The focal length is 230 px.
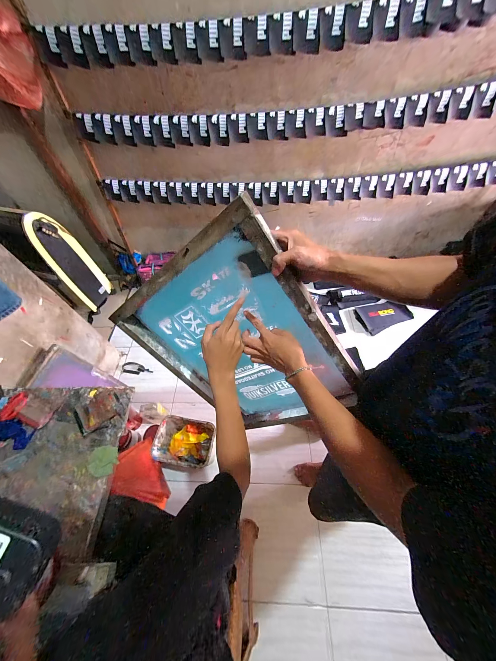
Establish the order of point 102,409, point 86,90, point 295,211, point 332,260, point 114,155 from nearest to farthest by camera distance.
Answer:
point 332,260
point 102,409
point 86,90
point 114,155
point 295,211

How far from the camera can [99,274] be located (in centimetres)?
160.7

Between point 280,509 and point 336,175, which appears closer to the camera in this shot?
point 280,509

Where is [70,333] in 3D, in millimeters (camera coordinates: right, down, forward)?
(-895, 16, 1159)

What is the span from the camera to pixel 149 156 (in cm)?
121.8

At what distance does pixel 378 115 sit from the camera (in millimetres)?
1058

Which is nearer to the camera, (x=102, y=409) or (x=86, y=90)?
(x=102, y=409)

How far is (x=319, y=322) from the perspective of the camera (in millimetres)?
444

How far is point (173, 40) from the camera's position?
2.700ft

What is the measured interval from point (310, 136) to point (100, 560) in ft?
5.627

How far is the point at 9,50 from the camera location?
840 mm

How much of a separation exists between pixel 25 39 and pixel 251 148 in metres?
0.901

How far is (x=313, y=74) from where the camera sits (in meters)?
0.979

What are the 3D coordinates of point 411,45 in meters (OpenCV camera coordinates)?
(0.637, -1.113, 0.898)

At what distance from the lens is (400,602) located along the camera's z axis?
83.7 centimetres

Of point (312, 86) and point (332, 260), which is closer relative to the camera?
point (332, 260)

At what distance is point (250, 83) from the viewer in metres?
1.028

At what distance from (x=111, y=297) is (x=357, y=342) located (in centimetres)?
181.4

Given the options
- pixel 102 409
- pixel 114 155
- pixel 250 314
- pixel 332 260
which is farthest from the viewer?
pixel 114 155

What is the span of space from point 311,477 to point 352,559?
30.6 cm

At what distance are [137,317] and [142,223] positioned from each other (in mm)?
1366

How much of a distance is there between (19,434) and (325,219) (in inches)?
73.01

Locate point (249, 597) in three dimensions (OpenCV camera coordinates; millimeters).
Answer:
(4, 1003, 865)
